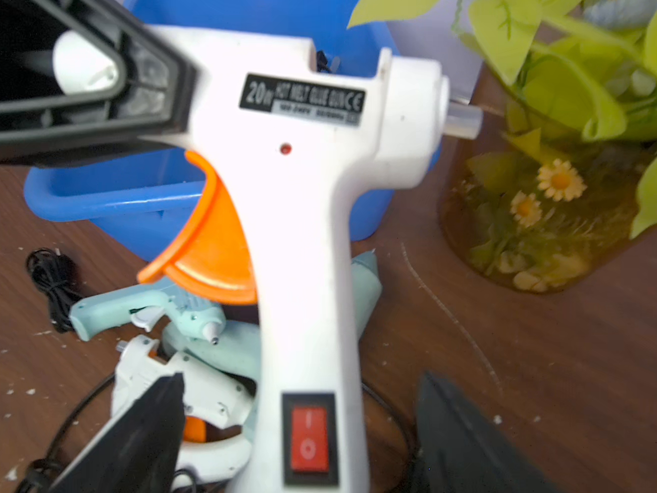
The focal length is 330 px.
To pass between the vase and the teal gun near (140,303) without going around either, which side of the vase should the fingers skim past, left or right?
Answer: left
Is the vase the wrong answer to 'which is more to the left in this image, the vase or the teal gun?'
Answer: yes
